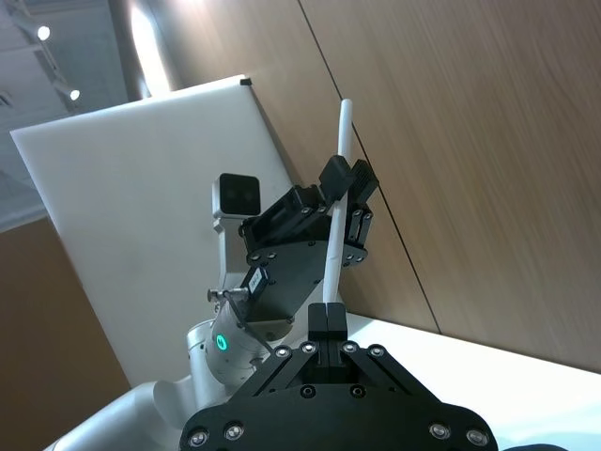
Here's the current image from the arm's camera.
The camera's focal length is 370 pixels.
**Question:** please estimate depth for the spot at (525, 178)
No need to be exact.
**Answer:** approx. 0.41 m

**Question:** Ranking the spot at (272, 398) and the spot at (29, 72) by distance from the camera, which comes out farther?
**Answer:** the spot at (29, 72)

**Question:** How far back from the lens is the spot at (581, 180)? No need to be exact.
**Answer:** approx. 0.36 m

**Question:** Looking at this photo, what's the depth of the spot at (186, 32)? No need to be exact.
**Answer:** approx. 1.19 m

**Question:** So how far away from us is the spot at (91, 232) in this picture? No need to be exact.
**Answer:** approx. 0.76 m

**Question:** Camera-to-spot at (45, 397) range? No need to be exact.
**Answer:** approx. 0.75 m

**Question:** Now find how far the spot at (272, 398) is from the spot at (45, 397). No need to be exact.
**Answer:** approx. 0.88 m

